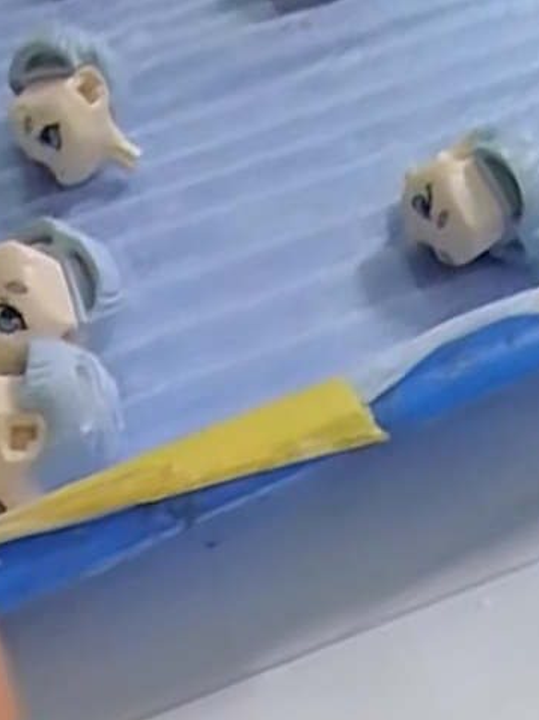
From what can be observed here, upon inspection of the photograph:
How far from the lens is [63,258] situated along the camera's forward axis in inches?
7.65

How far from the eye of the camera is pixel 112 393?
18.2 cm

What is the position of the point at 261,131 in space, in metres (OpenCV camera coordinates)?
(-0.002, -0.046, 0.242)

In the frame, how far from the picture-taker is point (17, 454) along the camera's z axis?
0.17 m

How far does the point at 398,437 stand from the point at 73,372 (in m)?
0.05

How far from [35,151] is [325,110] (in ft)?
0.20

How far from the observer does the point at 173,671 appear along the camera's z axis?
0.544 ft

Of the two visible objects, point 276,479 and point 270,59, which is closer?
point 276,479

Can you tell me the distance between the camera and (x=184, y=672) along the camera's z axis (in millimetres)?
167

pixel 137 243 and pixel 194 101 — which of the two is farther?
pixel 194 101

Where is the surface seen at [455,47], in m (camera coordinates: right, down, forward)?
(0.040, -0.066, 0.256)

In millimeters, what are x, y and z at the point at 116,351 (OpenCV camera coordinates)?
(-27, -1, 201)

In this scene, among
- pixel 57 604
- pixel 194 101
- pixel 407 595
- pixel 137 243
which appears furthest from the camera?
pixel 194 101

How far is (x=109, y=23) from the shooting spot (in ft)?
0.85

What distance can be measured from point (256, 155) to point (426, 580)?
0.332 feet

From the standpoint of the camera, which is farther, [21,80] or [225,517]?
[21,80]

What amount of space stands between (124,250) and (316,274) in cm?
3.7

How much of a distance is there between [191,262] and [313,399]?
0.209 ft

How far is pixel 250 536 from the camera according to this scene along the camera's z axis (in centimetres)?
16.2

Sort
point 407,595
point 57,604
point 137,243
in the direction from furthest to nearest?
point 137,243
point 407,595
point 57,604

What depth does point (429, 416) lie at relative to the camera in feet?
0.55

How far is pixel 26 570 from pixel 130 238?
0.289 feet

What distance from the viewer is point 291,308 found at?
213mm
